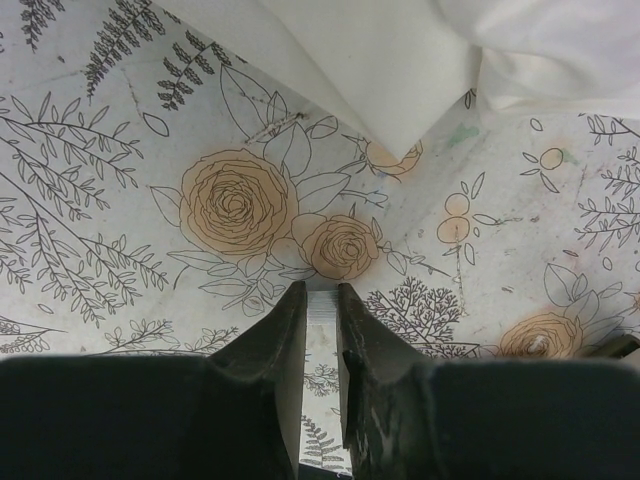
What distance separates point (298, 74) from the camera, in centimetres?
10.8

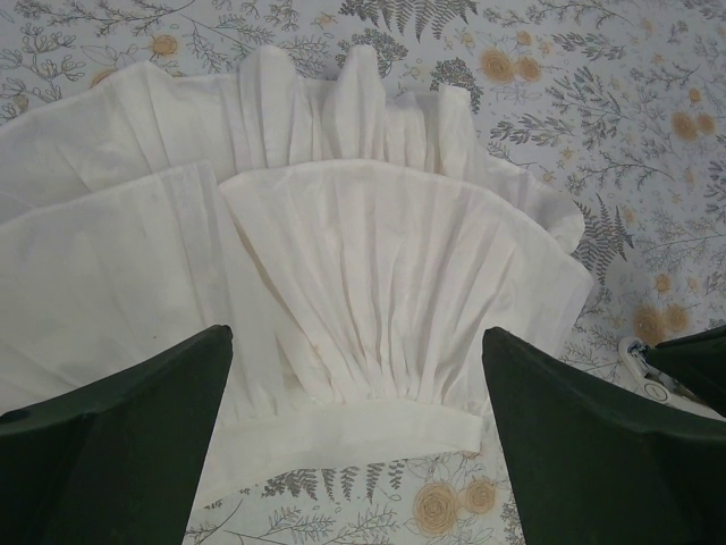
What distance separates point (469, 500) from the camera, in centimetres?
35.9

